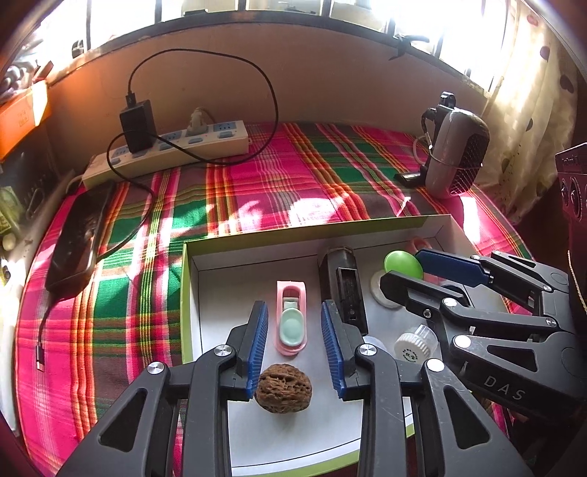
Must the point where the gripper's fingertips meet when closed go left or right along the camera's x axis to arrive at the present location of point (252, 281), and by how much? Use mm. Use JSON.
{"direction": "left", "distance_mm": 30}

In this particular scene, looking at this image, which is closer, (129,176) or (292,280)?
(292,280)

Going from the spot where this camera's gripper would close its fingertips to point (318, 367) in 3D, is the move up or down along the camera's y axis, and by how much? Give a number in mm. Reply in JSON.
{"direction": "down", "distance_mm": 40}

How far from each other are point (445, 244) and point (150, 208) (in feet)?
1.027

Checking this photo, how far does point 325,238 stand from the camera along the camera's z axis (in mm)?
168

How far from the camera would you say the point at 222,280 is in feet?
0.525

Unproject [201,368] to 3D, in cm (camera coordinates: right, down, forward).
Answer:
(-3.2, 4.2, 6.7)

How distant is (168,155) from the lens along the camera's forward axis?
0.241 metres

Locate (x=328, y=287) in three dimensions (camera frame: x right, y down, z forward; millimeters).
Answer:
(23, 25, 146)

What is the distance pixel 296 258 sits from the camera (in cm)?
17.8

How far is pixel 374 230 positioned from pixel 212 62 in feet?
1.160

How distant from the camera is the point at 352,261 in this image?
0.156m

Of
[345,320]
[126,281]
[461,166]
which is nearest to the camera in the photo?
[345,320]

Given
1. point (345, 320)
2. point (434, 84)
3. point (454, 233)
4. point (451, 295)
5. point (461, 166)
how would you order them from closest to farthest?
point (451, 295) < point (345, 320) < point (454, 233) < point (461, 166) < point (434, 84)

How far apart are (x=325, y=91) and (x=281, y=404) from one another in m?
0.449

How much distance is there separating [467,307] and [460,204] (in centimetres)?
28.1

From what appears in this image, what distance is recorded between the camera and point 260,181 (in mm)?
243

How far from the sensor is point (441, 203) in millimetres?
265

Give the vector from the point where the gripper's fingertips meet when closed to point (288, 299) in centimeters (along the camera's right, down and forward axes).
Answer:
(-0.3, -0.4, 0.6)

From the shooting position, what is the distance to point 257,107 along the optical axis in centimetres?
33.8

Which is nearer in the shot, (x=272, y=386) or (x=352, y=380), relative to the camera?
(x=352, y=380)

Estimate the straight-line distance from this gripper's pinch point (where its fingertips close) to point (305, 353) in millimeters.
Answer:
34

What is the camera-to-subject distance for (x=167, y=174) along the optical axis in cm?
24.6

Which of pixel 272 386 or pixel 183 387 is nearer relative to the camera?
pixel 183 387

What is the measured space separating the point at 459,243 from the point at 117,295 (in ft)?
1.031

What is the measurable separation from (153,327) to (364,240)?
0.586 feet

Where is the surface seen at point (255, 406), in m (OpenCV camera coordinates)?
(-0.022, 0.093, 0.110)
